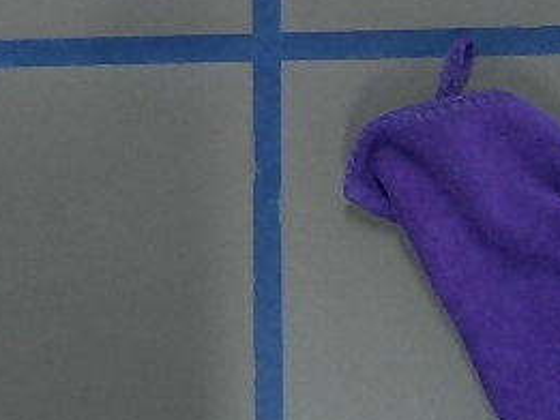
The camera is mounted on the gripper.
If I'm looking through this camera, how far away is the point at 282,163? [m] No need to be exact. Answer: 0.34m
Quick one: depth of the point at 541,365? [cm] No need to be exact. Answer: 34cm
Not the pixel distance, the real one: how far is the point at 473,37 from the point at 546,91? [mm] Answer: 31mm
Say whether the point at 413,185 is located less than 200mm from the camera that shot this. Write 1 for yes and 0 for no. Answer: 0
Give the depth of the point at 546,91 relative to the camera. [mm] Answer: 340mm
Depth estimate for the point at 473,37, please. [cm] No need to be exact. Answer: 34cm
